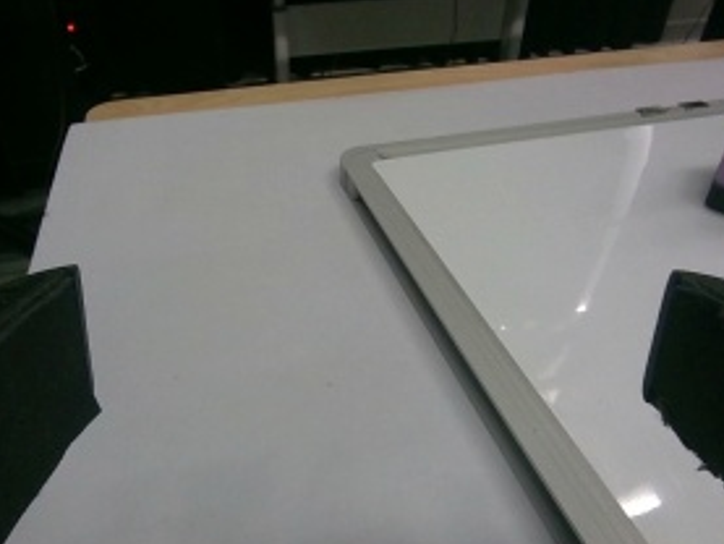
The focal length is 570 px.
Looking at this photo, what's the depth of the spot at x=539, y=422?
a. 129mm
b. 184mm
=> b. 184mm
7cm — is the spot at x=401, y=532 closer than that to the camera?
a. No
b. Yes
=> a. No
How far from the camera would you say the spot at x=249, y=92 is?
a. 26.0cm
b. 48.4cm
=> b. 48.4cm
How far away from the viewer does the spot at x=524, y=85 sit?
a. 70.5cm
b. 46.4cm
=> b. 46.4cm
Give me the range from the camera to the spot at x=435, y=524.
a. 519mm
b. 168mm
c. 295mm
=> b. 168mm
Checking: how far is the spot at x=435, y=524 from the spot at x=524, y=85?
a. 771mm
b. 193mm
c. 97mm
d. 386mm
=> d. 386mm
